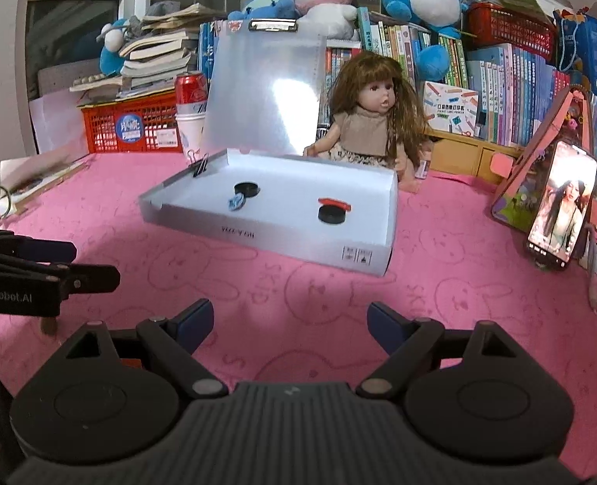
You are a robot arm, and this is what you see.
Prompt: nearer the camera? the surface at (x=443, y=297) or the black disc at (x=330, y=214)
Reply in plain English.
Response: Measured from the camera, the closer of the surface at (x=443, y=297) and the black disc at (x=330, y=214) is the surface at (x=443, y=297).

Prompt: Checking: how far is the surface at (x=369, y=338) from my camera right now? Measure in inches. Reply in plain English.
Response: Measured from the camera, the surface at (x=369, y=338) is 8.3 inches away.

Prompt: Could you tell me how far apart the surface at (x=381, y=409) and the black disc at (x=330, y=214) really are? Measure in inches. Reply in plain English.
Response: From the surface at (x=381, y=409) to the black disc at (x=330, y=214) it is 12.0 inches.

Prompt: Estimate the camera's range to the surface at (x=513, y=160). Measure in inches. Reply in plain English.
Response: In camera coordinates, the surface at (x=513, y=160) has a depth of 14.2 inches.

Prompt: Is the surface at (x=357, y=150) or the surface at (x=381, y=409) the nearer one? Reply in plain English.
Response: Of the two, the surface at (x=357, y=150) and the surface at (x=381, y=409), the one nearest the camera is the surface at (x=381, y=409).

